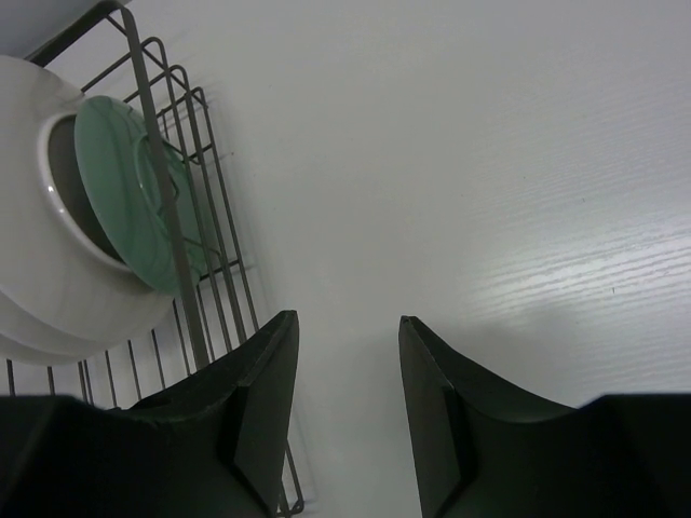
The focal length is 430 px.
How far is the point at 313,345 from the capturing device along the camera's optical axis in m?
0.33

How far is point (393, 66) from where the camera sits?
33.1cm

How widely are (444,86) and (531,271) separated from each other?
14.9 centimetres

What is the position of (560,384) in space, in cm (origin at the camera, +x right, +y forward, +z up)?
(12.7, 25.9, -7.4)

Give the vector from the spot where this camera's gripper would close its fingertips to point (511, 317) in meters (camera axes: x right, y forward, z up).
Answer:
(0.105, 0.126, -0.013)

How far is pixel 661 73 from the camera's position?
0.26m

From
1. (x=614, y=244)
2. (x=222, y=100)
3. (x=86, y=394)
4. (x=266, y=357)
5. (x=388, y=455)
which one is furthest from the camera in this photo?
(x=86, y=394)

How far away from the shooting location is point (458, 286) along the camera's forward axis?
291 millimetres

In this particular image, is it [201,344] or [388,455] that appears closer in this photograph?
[201,344]

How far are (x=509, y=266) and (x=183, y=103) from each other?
342 millimetres

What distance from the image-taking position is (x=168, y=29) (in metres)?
0.44

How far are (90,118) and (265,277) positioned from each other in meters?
0.17

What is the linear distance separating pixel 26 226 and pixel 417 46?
0.941ft

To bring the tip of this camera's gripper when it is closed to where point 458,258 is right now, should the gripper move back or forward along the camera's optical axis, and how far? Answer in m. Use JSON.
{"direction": "forward", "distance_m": 0.144}

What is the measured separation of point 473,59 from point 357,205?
13.4 cm

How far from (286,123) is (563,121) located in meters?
0.22

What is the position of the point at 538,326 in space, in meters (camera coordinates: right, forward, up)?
(0.117, 0.268, -0.039)

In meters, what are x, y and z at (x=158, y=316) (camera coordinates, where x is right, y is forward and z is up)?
(-0.150, 0.324, -0.040)

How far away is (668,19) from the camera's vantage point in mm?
258

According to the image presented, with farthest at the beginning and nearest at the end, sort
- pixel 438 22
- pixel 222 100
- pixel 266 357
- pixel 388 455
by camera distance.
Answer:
1. pixel 222 100
2. pixel 438 22
3. pixel 388 455
4. pixel 266 357

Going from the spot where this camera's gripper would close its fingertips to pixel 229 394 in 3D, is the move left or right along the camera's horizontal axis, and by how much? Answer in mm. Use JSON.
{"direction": "left", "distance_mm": 20}

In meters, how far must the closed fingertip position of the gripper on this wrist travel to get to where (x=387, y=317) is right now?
0.16

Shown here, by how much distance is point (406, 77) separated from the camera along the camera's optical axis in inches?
12.80

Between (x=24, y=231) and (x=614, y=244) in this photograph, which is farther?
(x=614, y=244)

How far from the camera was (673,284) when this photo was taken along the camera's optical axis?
24.2 cm

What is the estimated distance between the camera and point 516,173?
0.932ft
